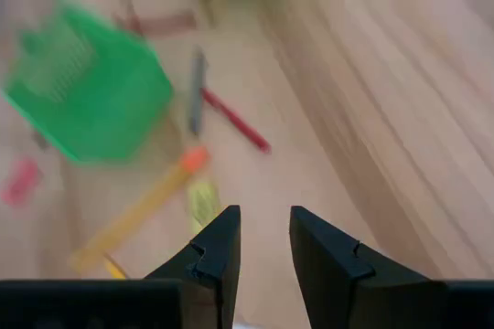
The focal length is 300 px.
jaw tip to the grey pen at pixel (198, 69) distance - 0.219 metres
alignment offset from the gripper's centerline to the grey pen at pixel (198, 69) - 0.050 metres left / 0.043 metres up
